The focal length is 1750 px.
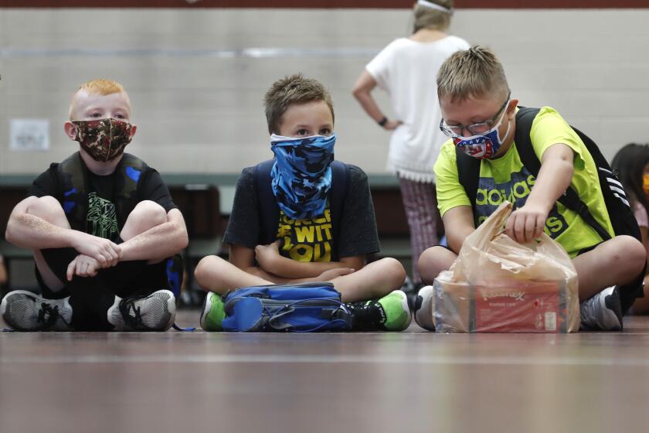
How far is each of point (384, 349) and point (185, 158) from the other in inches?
371

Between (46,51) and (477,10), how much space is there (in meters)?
3.22

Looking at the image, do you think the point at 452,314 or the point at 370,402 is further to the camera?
the point at 452,314

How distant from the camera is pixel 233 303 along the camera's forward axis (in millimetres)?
4904

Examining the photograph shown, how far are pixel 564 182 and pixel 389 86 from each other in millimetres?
4478

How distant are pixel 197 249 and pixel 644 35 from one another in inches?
143

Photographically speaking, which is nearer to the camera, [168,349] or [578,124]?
[168,349]

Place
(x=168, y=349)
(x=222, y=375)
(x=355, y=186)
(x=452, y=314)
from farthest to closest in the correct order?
(x=355, y=186)
(x=452, y=314)
(x=168, y=349)
(x=222, y=375)

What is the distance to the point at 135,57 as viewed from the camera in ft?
42.6

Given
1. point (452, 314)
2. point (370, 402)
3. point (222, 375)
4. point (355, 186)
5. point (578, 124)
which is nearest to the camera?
point (370, 402)

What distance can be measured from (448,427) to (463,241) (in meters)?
3.25

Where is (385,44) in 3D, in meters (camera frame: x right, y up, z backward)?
(0.46, 1.28, -12.96)

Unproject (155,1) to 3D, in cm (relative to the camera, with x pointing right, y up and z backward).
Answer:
(-126, 160, -1299)

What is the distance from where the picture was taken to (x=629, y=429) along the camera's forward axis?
1910mm

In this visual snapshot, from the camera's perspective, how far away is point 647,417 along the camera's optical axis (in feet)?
6.73

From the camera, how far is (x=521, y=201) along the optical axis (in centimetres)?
528

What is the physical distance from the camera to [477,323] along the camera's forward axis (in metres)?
4.72

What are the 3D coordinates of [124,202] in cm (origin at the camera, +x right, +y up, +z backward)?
(-63, 4, -552)

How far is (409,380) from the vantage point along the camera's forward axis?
8.77 ft

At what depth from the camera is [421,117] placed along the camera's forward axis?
920cm

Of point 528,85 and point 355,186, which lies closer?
point 355,186

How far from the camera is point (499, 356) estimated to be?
10.9 feet

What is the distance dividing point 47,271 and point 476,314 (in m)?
1.41
